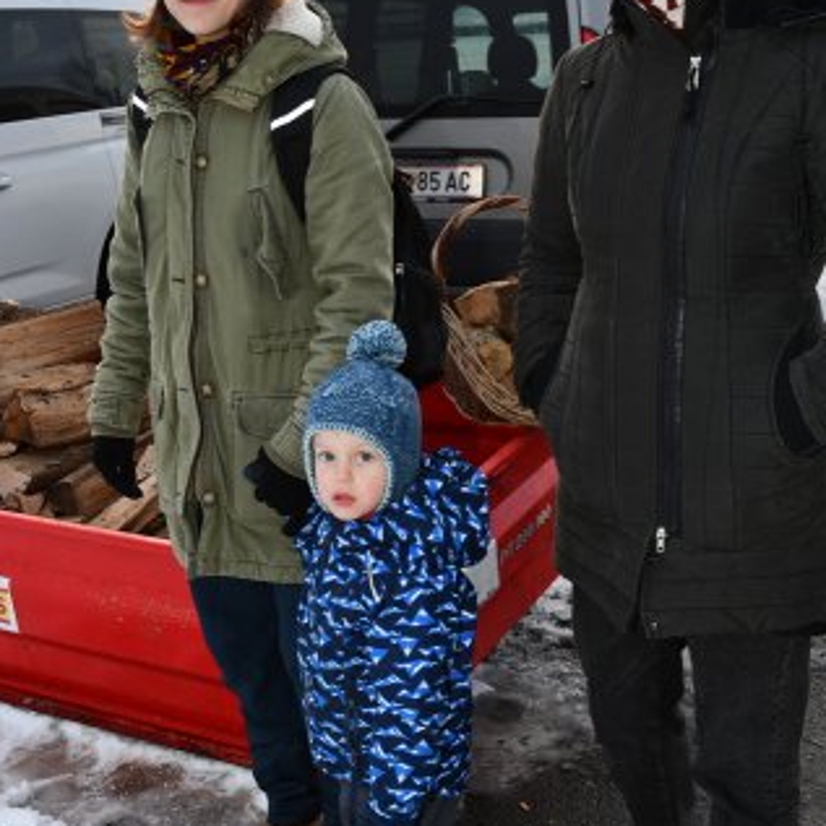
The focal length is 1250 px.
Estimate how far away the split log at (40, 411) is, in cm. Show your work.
Opposite edges: (0, 415), (88, 414)
True size ~ 29.9 cm
Size in pixels = sqrt((88 - 0)**2 + (415 - 414)**2) = 88 px
Distance = focal length * true size / size in pixels = 1250 * 29.9 / 88 = 424.7 cm
